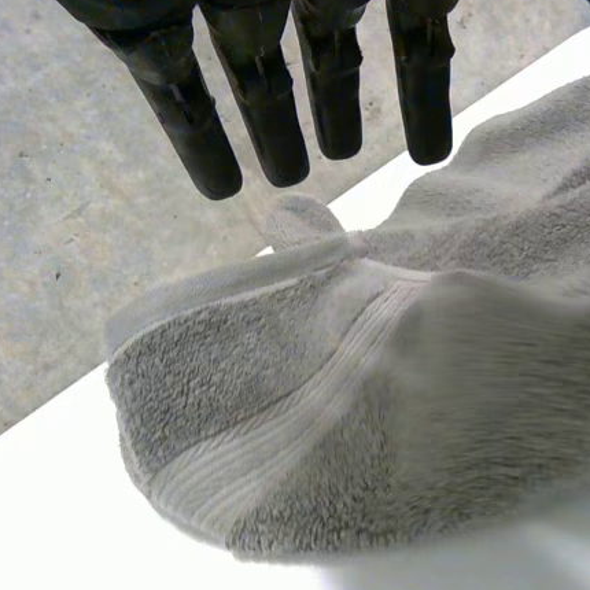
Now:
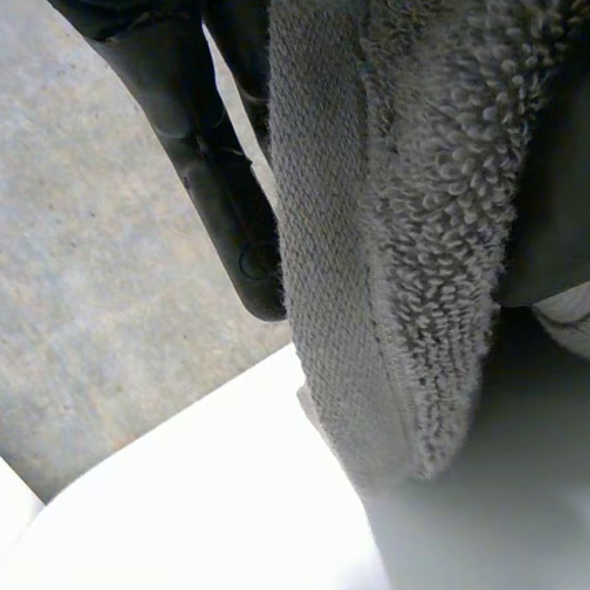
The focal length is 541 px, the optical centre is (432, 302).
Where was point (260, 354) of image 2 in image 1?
[31, 405]
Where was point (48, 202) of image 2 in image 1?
out of view
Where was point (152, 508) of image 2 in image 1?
out of view
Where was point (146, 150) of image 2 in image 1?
out of view
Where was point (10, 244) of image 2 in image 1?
out of view
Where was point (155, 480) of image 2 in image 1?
out of view
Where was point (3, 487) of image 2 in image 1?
out of view
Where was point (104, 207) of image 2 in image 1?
out of view
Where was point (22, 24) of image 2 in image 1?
out of view
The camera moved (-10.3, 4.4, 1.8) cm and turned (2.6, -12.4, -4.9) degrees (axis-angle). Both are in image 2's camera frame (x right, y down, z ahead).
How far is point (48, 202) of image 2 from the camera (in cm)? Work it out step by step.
Match in image 1: out of view, so can't triangulate
Depth by eye: about 52.3 cm
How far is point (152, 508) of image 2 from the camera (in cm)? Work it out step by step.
Match in image 1: out of view, so can't triangulate
Depth by eye: about 37.3 cm
